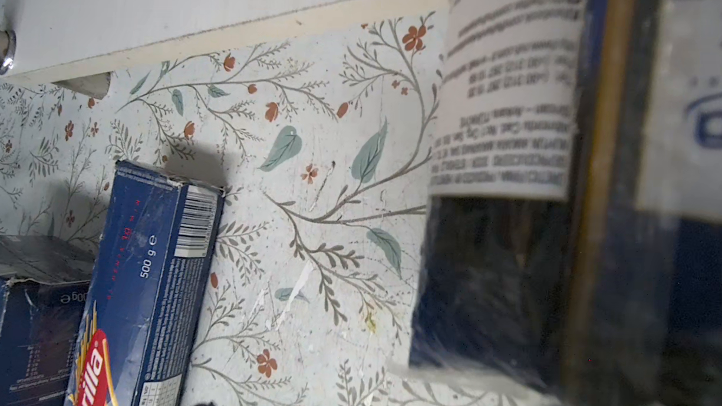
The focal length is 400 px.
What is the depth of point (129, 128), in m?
0.316
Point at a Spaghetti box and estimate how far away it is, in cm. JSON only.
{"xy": [164, 211], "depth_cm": 22.6}
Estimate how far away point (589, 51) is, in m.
0.074
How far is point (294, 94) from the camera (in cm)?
23.4
